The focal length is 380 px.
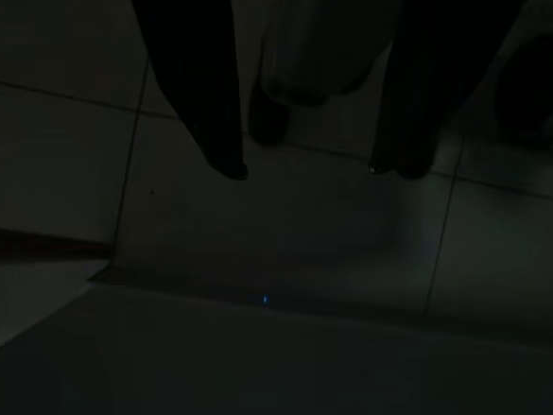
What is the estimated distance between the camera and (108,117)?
23.63 inches

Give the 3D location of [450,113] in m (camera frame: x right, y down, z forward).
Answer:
(0.036, -0.019, 0.078)

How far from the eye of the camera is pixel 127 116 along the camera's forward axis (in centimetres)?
60.0

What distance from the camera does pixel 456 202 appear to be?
0.65m

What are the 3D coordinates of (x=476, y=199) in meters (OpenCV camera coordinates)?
(0.349, -0.013, 0.649)

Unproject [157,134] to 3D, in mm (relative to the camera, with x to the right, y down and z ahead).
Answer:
(-191, -117, 605)

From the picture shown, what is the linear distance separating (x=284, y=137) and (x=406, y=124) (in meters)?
0.54

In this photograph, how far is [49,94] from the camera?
597mm

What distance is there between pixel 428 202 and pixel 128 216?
19.92 inches

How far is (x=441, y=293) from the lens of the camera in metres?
0.67

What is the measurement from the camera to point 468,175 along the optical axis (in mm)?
647

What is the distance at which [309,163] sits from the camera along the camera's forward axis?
624mm

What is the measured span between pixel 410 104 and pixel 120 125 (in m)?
0.60

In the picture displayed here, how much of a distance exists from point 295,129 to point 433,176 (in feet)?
0.81

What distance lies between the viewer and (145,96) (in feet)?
1.95

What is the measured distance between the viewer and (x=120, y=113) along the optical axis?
0.60 m
